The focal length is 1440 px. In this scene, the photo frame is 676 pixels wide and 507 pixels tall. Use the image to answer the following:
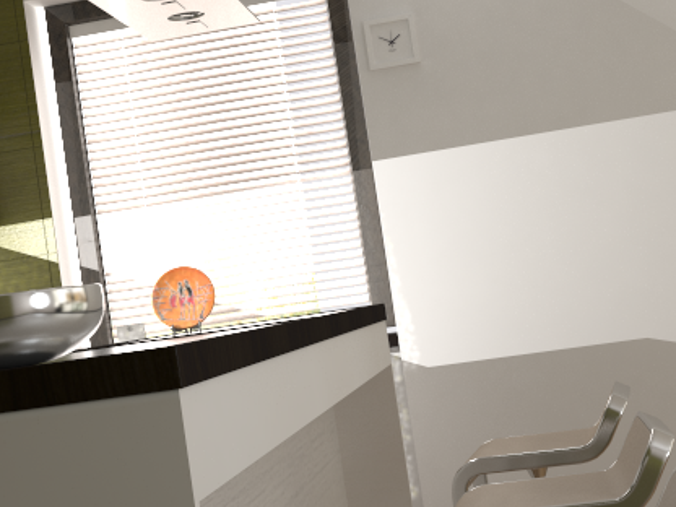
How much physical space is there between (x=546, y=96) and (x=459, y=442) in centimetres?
126

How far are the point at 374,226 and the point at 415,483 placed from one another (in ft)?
3.17

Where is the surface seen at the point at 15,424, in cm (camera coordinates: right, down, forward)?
(-40, 21, 178)

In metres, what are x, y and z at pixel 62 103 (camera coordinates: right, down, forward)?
(-1.09, -0.59, 5.62)

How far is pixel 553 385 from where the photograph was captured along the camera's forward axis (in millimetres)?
5115

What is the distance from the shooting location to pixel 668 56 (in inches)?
200

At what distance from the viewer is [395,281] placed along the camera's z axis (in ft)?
17.0

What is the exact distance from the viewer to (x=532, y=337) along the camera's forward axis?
5127 millimetres

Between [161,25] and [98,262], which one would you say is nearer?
[161,25]

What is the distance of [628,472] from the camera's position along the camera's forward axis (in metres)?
2.73

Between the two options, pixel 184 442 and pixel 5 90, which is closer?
pixel 184 442

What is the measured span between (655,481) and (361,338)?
1.40m

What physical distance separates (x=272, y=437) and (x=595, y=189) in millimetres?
2999

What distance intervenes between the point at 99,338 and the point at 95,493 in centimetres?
387

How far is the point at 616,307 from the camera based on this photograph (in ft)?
16.7

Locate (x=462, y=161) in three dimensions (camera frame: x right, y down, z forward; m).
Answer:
(0.44, -0.33, 5.17)

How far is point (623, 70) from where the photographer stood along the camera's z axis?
5.11 metres

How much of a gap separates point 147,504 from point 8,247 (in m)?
3.87

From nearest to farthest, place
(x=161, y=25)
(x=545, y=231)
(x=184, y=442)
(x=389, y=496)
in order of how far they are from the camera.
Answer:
(x=184, y=442) → (x=161, y=25) → (x=389, y=496) → (x=545, y=231)

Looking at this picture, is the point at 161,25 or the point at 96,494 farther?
the point at 161,25

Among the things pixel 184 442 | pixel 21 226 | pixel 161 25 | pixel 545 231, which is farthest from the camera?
pixel 21 226

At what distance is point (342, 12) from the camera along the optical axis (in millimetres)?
5494

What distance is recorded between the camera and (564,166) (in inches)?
202
